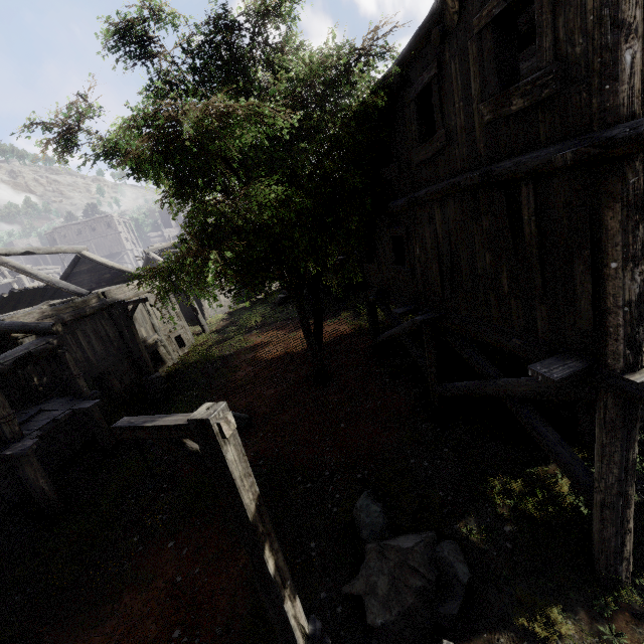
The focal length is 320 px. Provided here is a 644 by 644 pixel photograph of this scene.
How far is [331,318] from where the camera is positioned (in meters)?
19.7

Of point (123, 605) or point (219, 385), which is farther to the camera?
point (219, 385)

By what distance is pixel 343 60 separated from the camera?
7.23 m

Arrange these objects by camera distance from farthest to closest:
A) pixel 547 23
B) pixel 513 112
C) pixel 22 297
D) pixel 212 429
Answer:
pixel 22 297 → pixel 513 112 → pixel 547 23 → pixel 212 429

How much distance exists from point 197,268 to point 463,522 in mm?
7183

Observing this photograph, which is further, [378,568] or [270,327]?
[270,327]

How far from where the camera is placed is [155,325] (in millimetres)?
18203

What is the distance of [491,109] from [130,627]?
11056 mm

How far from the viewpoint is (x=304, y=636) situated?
429 centimetres

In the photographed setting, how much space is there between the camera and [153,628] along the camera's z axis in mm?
6074

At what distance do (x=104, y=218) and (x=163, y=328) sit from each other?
146ft

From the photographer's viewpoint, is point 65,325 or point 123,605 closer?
point 123,605

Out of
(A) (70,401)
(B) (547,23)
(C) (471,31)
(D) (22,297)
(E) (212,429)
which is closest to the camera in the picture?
(E) (212,429)

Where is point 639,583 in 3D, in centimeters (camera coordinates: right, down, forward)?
(479, 394, 486)

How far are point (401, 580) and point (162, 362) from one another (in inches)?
654

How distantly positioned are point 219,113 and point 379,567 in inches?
336

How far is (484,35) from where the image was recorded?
4625 mm

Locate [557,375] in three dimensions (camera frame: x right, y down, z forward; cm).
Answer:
(315, 72, 430)

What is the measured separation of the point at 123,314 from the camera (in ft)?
45.3

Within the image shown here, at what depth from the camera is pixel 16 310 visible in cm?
1941

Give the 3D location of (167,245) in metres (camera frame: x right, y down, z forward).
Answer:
(-13.23, -6.59, 27.58)

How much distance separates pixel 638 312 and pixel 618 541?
3.39 metres

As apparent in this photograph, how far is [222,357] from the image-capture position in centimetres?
1798
